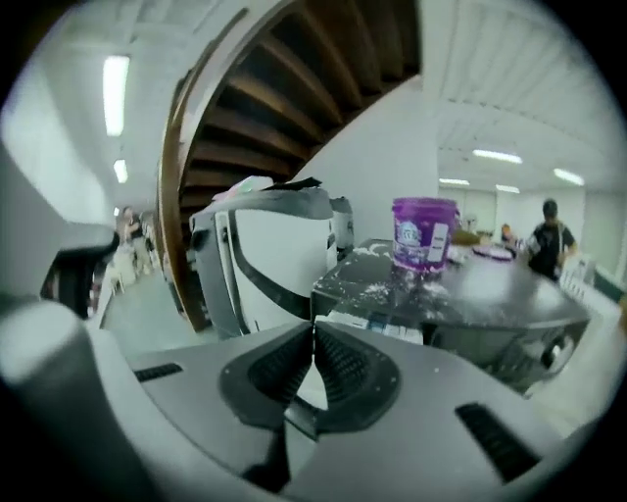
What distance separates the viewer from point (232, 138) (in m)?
0.922

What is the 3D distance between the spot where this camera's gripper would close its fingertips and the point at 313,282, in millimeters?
418

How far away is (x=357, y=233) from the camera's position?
1.567 meters

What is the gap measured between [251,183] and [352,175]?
1184 mm

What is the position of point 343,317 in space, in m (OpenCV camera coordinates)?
(0.055, 0.124, 0.250)

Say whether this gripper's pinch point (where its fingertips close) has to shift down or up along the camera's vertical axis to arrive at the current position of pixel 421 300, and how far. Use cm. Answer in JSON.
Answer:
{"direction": "down", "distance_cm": 2.7}

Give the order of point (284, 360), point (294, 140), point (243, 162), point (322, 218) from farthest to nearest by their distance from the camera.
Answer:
point (294, 140), point (243, 162), point (322, 218), point (284, 360)

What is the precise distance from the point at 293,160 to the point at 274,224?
4.918 feet

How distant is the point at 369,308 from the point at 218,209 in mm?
581

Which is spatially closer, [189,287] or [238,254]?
[238,254]

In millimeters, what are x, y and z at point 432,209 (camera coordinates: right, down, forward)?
(242, -79, 247)

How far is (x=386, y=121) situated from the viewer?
1115 mm

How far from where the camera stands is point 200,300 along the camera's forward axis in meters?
1.173

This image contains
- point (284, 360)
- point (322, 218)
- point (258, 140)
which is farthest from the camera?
point (258, 140)

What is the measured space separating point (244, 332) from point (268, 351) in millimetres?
660

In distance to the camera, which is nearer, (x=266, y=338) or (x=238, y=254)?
(x=266, y=338)

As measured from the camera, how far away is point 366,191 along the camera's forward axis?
1407mm

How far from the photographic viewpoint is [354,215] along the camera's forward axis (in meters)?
1.532

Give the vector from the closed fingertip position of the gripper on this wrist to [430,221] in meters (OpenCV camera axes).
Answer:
(0.249, -0.109, 0.148)

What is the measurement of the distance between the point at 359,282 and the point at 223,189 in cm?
161.6

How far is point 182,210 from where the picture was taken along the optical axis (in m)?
1.193

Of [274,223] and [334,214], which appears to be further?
[334,214]

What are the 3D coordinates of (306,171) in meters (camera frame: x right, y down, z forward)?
(-0.081, -0.927, 1.656)

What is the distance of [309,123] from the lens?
1.148m

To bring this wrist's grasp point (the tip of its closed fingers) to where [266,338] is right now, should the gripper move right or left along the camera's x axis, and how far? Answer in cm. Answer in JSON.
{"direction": "left", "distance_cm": 1.9}

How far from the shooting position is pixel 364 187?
1408mm

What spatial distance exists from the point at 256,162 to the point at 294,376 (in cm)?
159.0
